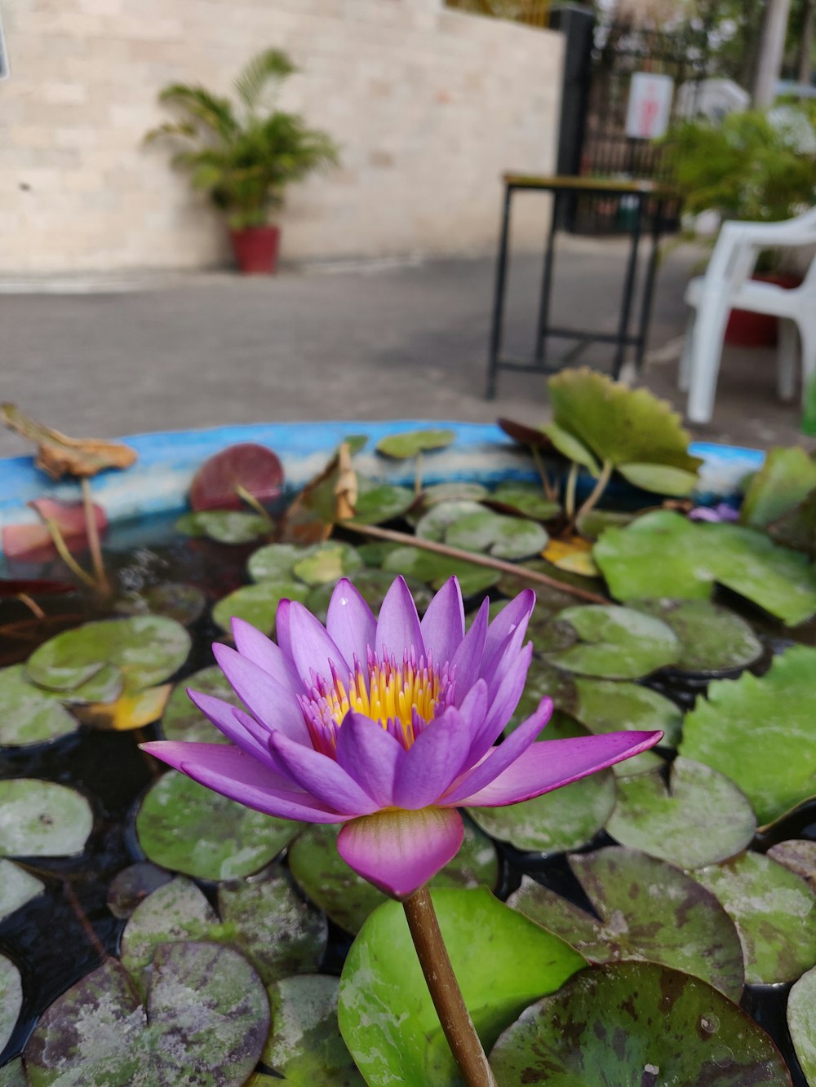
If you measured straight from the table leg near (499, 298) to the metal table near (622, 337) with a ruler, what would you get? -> 45.5cm
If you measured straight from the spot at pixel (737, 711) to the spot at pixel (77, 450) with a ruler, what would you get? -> 138.4cm
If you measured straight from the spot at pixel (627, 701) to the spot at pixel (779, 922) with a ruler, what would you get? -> 43.0cm
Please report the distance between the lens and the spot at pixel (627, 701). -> 193.9cm
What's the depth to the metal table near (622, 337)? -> 390.3cm
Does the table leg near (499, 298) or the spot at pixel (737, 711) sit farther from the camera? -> the table leg near (499, 298)
